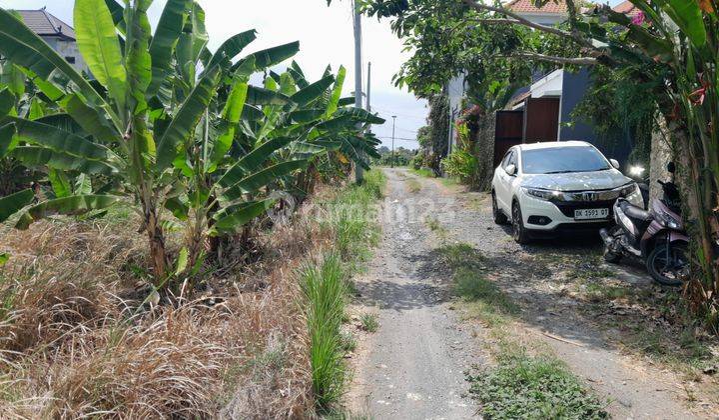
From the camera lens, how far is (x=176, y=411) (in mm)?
3631

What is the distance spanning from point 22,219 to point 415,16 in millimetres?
5827

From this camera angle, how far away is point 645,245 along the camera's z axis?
21.1ft

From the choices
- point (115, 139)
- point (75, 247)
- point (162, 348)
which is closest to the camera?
point (162, 348)

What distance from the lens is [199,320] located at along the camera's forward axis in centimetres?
495

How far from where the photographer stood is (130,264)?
683 cm

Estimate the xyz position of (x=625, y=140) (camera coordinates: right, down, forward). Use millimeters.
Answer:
(6354, -1657, 13398)

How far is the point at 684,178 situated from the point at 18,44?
6.05 metres

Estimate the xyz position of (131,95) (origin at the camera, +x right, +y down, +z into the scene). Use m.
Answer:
(-2.13, -1.07, 5.23)

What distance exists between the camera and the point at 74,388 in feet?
11.7

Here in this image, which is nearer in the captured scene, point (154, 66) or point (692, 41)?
point (692, 41)

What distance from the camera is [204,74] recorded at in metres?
5.93

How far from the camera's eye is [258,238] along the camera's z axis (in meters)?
8.53

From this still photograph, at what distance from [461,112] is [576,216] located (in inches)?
640

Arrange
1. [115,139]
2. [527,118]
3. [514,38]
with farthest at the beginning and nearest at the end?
[527,118] > [514,38] > [115,139]

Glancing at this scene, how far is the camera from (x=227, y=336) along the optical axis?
178 inches

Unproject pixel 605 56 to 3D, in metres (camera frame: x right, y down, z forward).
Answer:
(2.58, -1.61, 5.88)

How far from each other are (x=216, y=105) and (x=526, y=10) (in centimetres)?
2199

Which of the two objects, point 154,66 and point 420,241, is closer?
point 154,66

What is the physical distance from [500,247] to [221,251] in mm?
4551

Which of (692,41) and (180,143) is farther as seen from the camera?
(180,143)

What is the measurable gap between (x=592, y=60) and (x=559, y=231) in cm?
267

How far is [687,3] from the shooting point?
4180 mm
